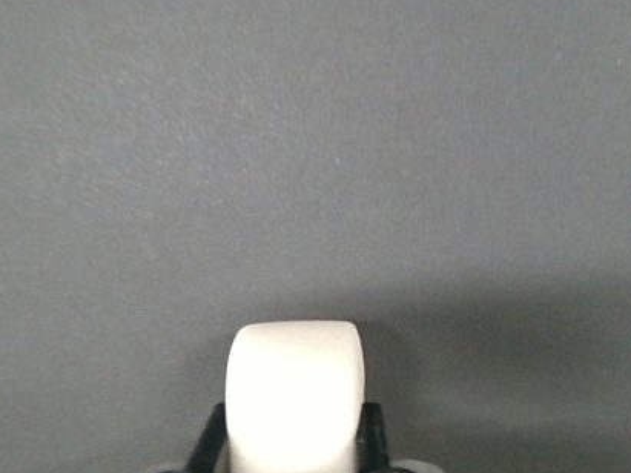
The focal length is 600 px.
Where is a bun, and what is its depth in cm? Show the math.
Location: (295, 435)
Endpoints: (227, 443), (356, 443)
Span in pixels = 356 - 227 = 129 px
Actual span ~ 3.0 cm
Depth = focal length * actual span / span in pixels = 600 * 3.0 / 129 = 14.0 cm
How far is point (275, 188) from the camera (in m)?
0.176
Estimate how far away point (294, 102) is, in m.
0.175
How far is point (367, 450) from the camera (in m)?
0.134
